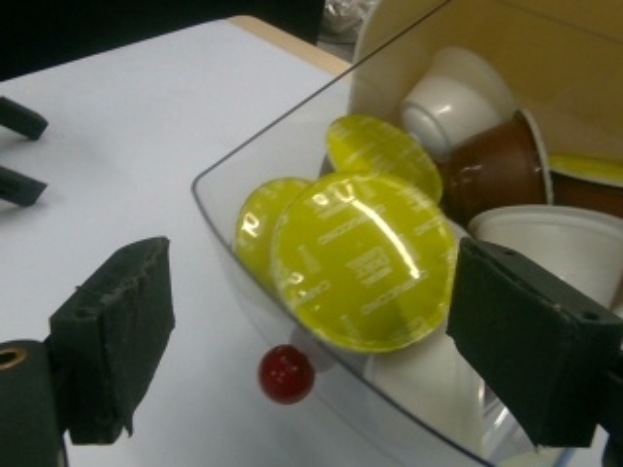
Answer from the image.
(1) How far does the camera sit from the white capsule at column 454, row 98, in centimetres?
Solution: 18.9
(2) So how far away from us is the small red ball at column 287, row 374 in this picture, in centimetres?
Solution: 12.2
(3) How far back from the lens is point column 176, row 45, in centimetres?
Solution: 51.0
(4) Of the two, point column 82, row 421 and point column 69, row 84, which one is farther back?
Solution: point column 69, row 84
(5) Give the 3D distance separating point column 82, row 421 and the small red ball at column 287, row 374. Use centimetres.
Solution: 6.5
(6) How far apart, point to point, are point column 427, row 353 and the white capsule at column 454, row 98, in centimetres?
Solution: 11.8
